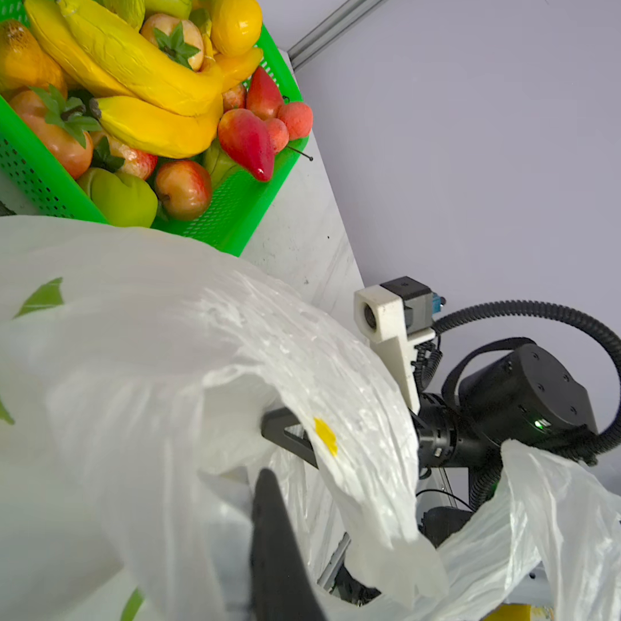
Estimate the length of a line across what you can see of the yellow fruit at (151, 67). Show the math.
Real span ≈ 13.9 cm
Opposite edges: (66, 21), (213, 102)
Apparent span = √((213 − 66)² + (102 − 21)²) = 168 px
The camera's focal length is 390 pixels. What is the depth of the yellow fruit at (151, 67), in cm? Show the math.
Distance = focal length × real span / apparent span = 390 × 13.9 / 168 = 32.3 cm
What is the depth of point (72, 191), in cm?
23.8
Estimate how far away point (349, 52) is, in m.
0.750
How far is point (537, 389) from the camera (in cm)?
26.5
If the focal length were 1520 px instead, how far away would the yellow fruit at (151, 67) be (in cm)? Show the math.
Distance = focal length × real span / apparent span = 1520 × 13.9 / 168 = 125.8 cm
